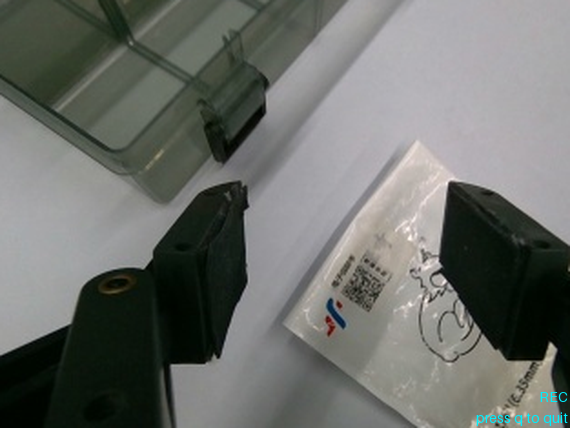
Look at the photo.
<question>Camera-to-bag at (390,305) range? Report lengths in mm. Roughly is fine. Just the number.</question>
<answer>127</answer>
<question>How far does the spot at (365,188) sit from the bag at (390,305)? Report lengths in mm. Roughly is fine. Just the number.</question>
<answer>43</answer>
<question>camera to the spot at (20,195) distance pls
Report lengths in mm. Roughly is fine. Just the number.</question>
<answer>146</answer>
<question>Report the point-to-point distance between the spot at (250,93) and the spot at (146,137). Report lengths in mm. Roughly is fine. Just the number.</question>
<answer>36</answer>
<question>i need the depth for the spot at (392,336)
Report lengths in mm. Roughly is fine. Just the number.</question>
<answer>124</answer>
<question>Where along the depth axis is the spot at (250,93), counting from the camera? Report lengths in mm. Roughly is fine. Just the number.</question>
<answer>127</answer>
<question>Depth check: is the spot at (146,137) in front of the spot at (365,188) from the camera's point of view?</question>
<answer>yes</answer>
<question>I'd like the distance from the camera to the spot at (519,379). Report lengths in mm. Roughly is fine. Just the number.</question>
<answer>118</answer>
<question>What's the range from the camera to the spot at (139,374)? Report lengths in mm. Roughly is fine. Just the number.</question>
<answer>54</answer>
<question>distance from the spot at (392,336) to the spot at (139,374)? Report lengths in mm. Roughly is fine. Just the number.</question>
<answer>89</answer>
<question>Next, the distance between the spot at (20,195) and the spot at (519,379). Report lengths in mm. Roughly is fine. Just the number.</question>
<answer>179</answer>
